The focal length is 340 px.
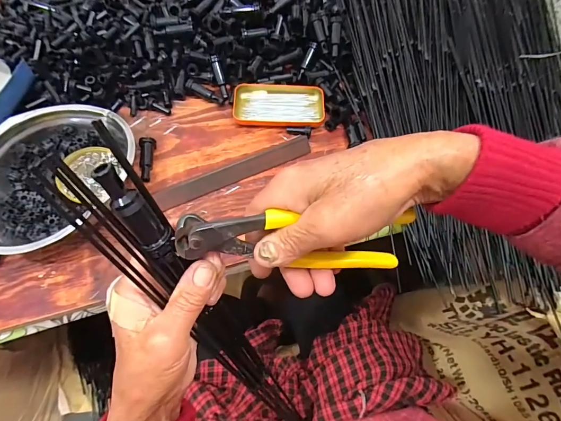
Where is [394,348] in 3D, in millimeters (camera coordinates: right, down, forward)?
(186, 223, 559)

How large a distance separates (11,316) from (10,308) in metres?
0.010

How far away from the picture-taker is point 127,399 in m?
0.227

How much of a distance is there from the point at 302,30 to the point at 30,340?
99.5 cm

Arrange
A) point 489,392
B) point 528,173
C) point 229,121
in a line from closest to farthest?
point 528,173 → point 229,121 → point 489,392

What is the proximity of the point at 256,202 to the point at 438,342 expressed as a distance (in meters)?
0.773

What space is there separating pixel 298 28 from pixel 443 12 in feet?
0.831

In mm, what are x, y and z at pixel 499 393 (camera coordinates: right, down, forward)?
(444, 369, 700)

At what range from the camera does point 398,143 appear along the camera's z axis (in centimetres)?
19.8

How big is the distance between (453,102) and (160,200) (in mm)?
465

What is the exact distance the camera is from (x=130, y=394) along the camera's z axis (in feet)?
0.740

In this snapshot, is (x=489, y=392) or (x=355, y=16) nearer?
(x=355, y=16)

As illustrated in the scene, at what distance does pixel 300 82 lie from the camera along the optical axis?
0.575 meters

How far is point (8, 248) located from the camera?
0.398 meters

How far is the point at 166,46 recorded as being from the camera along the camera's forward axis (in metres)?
0.580

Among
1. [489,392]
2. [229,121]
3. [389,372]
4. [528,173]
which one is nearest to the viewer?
[528,173]

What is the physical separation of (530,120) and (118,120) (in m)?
0.616

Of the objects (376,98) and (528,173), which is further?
(376,98)

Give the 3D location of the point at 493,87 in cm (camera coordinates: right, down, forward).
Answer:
(33.6, -19.5, 54.5)

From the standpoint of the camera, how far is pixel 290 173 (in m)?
0.219

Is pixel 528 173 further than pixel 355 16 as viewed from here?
No

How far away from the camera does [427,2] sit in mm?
608

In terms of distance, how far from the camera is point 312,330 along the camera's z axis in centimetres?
66.4
